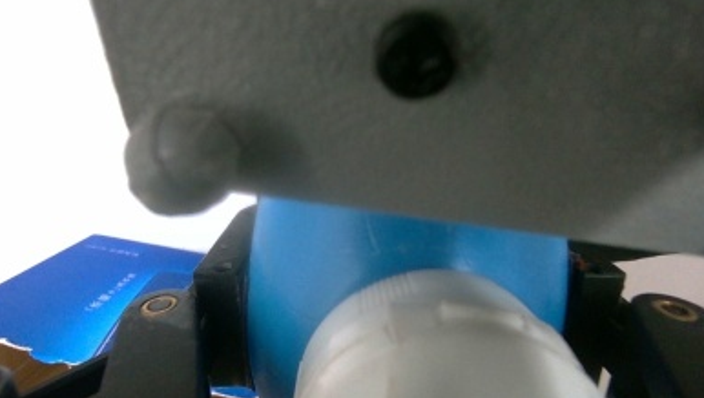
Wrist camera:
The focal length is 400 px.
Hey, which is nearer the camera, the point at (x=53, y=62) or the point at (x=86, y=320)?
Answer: point at (x=86, y=320)
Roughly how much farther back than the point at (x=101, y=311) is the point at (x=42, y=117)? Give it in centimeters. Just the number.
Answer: 7.3
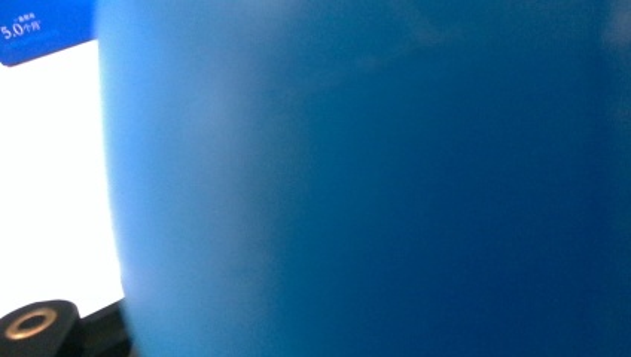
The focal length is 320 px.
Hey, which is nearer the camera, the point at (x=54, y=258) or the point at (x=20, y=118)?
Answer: point at (x=54, y=258)
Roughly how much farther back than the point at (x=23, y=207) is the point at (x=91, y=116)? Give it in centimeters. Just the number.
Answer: 5.5
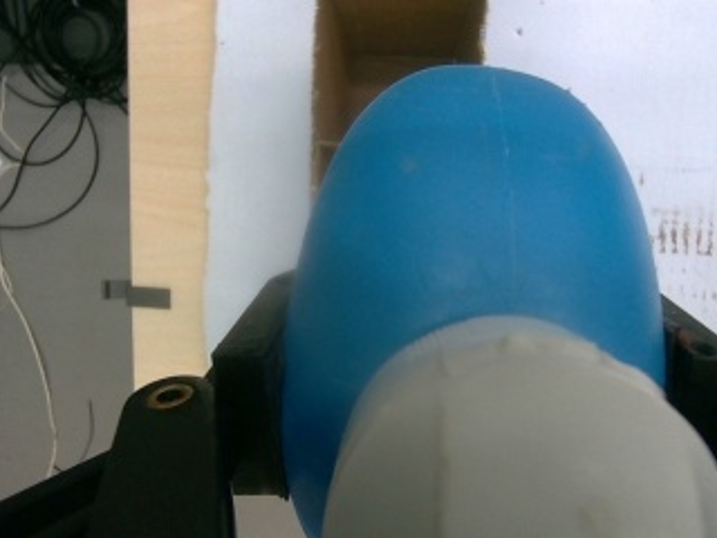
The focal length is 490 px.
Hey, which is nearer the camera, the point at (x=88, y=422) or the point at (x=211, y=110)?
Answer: point at (x=211, y=110)
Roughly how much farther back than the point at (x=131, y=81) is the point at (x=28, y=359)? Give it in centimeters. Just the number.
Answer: 79.5
